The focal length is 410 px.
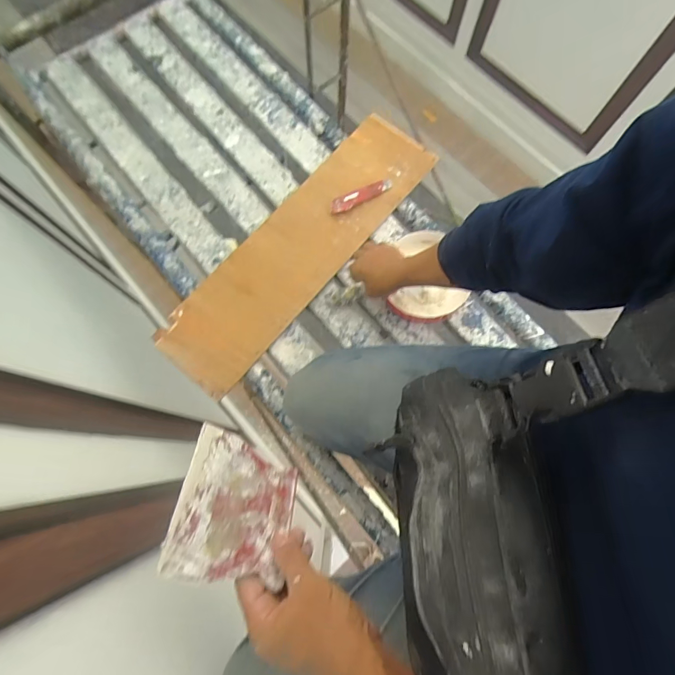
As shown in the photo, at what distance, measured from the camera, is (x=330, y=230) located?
2.773 ft

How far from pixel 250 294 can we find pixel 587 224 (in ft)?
2.10

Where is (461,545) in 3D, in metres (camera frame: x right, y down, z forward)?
(0.070, 0.117, 0.232)

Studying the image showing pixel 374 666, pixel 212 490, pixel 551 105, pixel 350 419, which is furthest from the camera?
pixel 551 105

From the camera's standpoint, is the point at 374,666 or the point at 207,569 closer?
the point at 374,666

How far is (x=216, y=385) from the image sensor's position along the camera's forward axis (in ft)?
2.49

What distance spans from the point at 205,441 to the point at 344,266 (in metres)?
0.53

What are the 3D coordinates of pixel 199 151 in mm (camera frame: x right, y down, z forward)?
(-305, -411, 913)

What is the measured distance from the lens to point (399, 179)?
89.8cm

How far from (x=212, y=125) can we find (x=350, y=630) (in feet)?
3.18

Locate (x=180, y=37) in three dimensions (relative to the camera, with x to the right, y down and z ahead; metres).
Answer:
(-0.380, -0.728, 1.001)

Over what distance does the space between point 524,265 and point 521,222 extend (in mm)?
50

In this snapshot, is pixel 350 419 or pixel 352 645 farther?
pixel 350 419

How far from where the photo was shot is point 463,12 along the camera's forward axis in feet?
6.96

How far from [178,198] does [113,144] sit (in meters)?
0.21

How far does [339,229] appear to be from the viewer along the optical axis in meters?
0.85

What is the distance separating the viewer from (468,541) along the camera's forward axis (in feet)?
0.75

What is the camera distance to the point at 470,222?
450 mm

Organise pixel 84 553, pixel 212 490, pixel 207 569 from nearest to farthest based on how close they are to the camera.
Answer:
pixel 207 569 → pixel 212 490 → pixel 84 553

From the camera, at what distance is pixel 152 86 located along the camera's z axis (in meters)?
0.95

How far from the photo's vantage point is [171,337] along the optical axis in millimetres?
780

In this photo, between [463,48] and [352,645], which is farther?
[463,48]

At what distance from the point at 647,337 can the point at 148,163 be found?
0.96m
